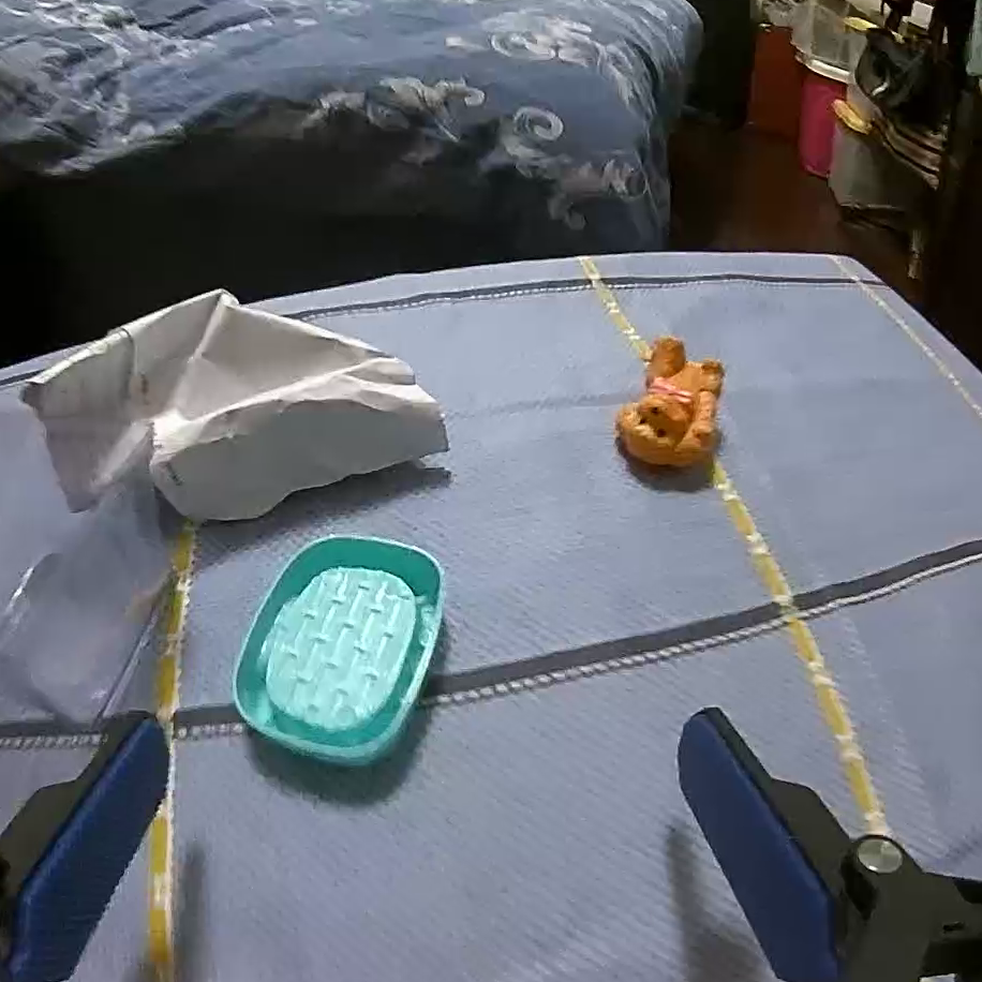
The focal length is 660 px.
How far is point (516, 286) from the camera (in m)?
0.259
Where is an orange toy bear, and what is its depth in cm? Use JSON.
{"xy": [670, 423], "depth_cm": 17.7}
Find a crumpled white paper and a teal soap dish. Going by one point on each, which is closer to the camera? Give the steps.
Crumpled white paper: at (236, 418), depth ≈ 16.6 cm
Teal soap dish: at (340, 643), depth ≈ 14.5 cm
Depths: 14.5 < 16.6
Closer: teal soap dish
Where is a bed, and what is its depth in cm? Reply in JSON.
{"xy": [322, 86], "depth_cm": 37.7}
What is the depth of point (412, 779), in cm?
13.3
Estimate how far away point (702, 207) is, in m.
1.518
